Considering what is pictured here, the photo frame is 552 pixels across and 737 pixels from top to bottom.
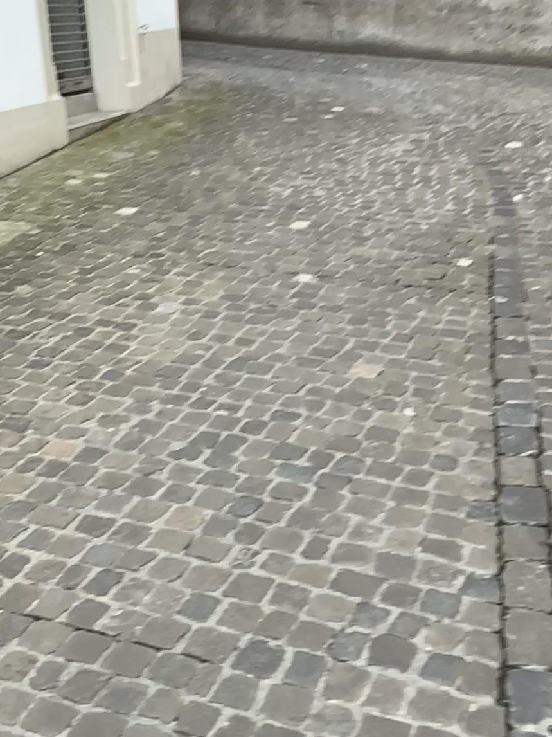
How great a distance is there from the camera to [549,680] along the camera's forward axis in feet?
7.00

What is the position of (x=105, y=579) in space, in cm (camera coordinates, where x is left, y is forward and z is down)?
(40, 250, 50)

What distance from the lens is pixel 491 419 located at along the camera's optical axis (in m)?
3.18

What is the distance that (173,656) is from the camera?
2246 millimetres

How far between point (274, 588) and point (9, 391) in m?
1.42

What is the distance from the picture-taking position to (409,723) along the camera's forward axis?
205 cm

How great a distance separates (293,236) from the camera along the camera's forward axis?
4.95 m

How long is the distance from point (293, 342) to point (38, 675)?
1813mm

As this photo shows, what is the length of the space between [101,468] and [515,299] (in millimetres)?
1914

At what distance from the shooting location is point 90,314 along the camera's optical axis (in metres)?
4.11

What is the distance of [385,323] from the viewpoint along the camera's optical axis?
154 inches

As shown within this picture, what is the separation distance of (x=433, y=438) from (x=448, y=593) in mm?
735

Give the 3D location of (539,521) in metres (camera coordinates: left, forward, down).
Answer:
(-0.68, 2.66, 0.39)

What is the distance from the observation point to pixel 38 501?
9.29 ft

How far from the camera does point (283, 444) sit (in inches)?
121

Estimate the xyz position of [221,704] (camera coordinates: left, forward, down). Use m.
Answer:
(0.11, 2.12, 0.67)
